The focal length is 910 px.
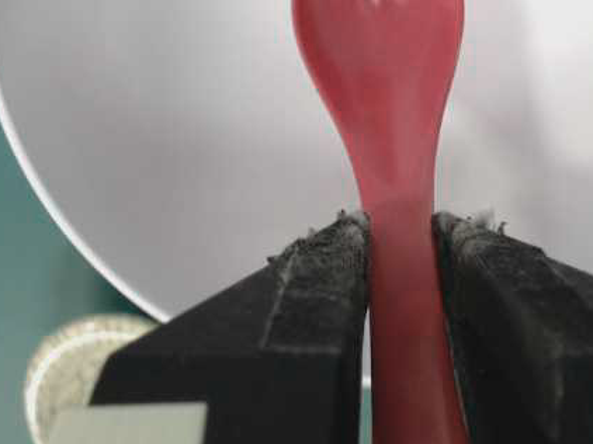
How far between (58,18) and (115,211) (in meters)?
0.043

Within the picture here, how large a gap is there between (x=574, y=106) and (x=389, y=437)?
0.108 meters

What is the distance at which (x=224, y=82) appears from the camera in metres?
0.228

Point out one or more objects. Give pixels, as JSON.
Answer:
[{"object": "spoon", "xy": [381, 23]}]

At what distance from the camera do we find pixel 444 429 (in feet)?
0.439

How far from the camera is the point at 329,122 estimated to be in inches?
9.12

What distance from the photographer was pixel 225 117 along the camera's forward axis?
8.95 inches

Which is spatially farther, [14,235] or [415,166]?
[14,235]

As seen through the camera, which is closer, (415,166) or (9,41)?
(415,166)

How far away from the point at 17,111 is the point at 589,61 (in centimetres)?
12.7

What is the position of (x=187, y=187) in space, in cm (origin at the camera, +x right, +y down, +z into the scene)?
(-2.6, -0.8, 21.9)

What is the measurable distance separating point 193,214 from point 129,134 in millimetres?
24

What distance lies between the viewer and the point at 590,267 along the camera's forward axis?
19.1 centimetres

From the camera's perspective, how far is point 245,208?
0.731 ft

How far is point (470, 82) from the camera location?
228 millimetres

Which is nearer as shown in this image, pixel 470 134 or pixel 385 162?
pixel 385 162

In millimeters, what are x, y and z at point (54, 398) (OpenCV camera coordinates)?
(-71, 52, 274)

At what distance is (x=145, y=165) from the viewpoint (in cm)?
21.4
